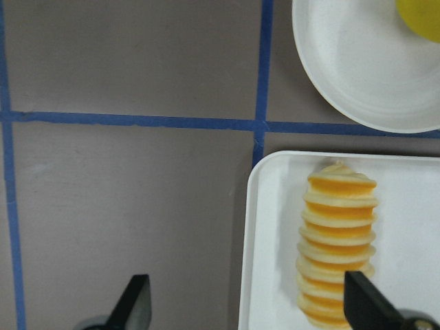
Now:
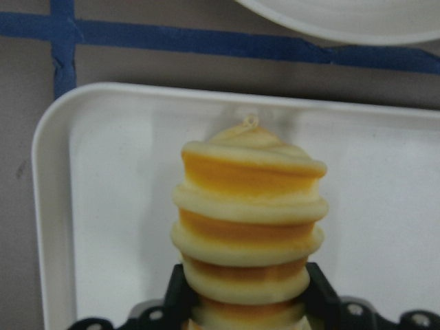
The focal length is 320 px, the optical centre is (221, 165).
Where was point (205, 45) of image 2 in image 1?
[326, 130]
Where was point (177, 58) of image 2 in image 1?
[312, 136]
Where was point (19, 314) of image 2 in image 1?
[221, 270]
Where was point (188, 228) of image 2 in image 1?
[327, 215]
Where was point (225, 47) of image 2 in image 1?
[335, 130]
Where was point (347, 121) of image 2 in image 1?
[395, 162]
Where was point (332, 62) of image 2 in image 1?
[386, 135]
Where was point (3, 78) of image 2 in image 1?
[229, 148]
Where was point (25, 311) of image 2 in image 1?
[224, 268]
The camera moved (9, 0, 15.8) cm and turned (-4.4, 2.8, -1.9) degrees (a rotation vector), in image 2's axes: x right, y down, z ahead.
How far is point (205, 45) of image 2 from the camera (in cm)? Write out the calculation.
Same point in image 1: (326, 130)
Lens distortion: small
With the camera's turn undone = (326, 130) rotated by (4.4, -2.8, 1.9) degrees = (311, 109)
Disparity in x = 311 - 205 = 106 px
Pixels from centre = 311 - 221 = 90 px
Depth = (focal length * move right - pixels from centre * move ahead) / disparity = (320 * 9 - 90 * 15.8) / 106 = (2880 - 1422) / 106 = 1458 / 106 = 13.8 cm
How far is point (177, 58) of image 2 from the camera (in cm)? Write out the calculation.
Same point in image 1: (312, 136)
Lens distortion: small
With the camera's turn undone = (312, 136) rotated by (4.4, -2.8, 1.9) degrees = (297, 114)
Disparity in x = 297 - 177 = 120 px
Pixels from centre = 297 - 221 = 76 px
Depth = (focal length * move right - pixels from centre * move ahead) / disparity = (320 * 9 - 76 * 15.8) / 120 = (2880 - 1200.8) / 120 = 1679.2 / 120 = 14.0 cm
